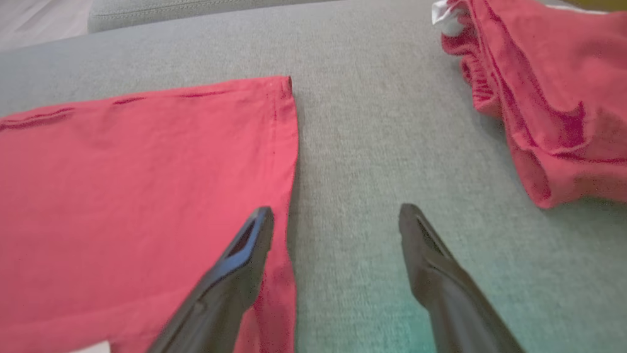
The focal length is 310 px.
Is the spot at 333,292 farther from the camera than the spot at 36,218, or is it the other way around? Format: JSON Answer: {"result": "spot at 36,218"}
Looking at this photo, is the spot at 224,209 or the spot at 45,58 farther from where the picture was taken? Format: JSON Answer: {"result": "spot at 45,58"}
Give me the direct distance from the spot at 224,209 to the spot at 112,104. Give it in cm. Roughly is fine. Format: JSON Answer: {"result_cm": 11}
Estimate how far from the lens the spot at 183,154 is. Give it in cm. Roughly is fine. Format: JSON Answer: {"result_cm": 17}
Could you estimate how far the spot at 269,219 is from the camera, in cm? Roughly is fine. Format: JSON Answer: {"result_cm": 11}
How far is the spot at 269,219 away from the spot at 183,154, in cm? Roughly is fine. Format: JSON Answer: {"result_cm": 8}
